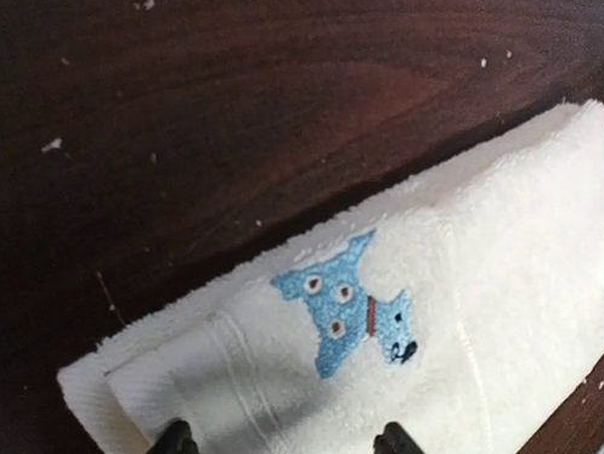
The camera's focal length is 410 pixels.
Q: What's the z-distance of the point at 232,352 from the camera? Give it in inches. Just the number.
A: 3.7
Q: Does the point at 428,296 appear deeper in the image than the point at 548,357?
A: no
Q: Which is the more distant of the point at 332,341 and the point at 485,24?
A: point at 485,24
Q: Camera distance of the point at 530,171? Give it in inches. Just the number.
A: 5.3
